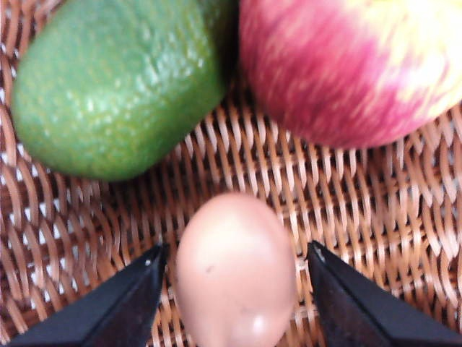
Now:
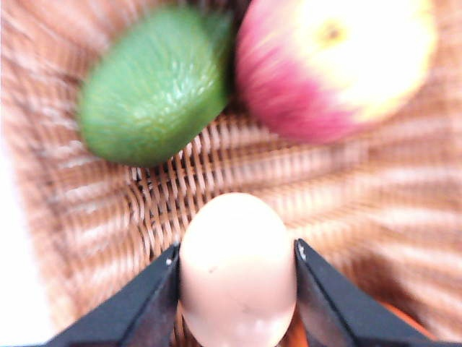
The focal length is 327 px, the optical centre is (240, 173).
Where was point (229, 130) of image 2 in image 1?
[231, 128]
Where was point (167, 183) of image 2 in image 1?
[149, 198]
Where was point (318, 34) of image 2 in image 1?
out of view
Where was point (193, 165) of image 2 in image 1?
[183, 173]
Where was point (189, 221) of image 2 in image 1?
[179, 248]
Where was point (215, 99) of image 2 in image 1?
[208, 86]
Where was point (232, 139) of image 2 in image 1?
[233, 140]
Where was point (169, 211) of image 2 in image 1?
[153, 234]
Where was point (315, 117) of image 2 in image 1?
[363, 108]
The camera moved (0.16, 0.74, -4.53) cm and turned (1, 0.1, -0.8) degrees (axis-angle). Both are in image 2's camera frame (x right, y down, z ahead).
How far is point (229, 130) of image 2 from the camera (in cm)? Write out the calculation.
Same point in image 1: (231, 128)
Lens distortion: small
Corrected for the turn = (231, 128) rotated by (-1, -0.1, 0.8) degrees = (231, 134)
Parallax in y = 134 − 130 = 4 px, too small to triangulate
Depth by eye ≈ 18.8 cm
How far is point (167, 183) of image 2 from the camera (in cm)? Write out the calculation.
Same point in image 1: (149, 198)
Lens distortion: small
Corrected for the turn = (149, 198) rotated by (-1, -0.1, 0.8) degrees = (148, 202)
Parallax in x = 148 − 167 = -19 px
Pixels from centre = 148 − 240 = -92 px
Depth = (focal length × move right − pixels from centre × move ahead) / parallax = (327 × 0.16 − (-92) × (-4.53)) / (-19) = (52.32 − 416.76) / (-19) = -364.44 / (-19) = 19.2 cm
